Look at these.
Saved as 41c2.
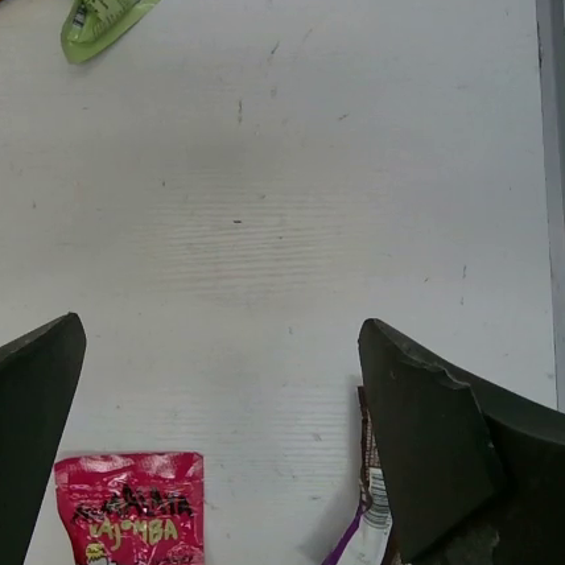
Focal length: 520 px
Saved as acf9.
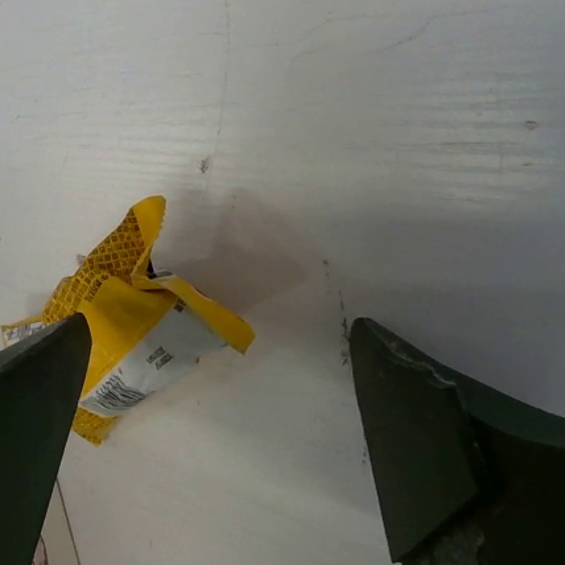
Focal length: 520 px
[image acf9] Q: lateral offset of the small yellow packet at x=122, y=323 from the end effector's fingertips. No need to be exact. Something like 3 cm left.
